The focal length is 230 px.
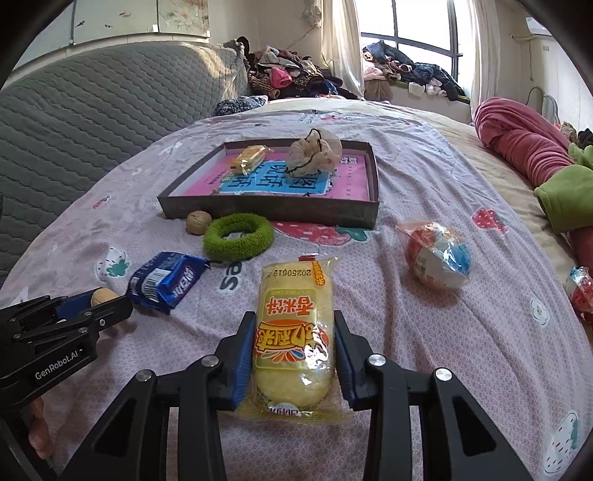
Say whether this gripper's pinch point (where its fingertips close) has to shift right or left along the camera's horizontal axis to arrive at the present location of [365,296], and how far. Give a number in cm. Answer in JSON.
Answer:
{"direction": "right", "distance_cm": 5.3}

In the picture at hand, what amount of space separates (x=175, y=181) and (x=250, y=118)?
56.5 centimetres

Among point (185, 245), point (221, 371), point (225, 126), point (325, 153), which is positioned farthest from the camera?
point (225, 126)

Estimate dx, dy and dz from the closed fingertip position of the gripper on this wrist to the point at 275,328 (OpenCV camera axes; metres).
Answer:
(-0.010, -0.005, -0.030)

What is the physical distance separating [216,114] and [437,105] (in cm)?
244.0

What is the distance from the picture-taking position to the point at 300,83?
4.621ft

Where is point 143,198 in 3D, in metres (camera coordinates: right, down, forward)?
(-0.277, -0.112, 0.343)

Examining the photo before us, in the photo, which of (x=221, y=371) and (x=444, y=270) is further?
(x=444, y=270)

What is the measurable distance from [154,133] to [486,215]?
3.530 ft

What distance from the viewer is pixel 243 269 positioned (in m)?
0.20

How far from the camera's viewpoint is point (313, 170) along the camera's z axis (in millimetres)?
313

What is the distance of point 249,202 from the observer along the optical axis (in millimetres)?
255

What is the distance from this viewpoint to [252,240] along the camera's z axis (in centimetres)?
20.6

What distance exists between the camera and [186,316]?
6.34 inches

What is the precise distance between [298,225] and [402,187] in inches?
7.05

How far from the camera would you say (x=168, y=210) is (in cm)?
29.2

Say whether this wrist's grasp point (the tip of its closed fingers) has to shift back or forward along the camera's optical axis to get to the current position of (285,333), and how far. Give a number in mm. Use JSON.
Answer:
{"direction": "back", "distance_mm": 32}

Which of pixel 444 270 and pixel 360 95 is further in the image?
pixel 360 95

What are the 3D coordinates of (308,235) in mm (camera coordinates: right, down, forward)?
(15, -24, 238)

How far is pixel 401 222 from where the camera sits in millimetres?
237

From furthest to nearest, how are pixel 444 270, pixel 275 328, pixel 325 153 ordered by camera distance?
1. pixel 325 153
2. pixel 444 270
3. pixel 275 328

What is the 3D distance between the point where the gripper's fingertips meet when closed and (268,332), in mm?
33

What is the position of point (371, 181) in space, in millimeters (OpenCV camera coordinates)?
(109, -110, 297)

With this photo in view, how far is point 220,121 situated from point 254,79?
3.478 ft

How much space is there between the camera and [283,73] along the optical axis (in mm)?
1327

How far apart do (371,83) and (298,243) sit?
262.0 cm

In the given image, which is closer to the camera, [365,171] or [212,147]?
[365,171]
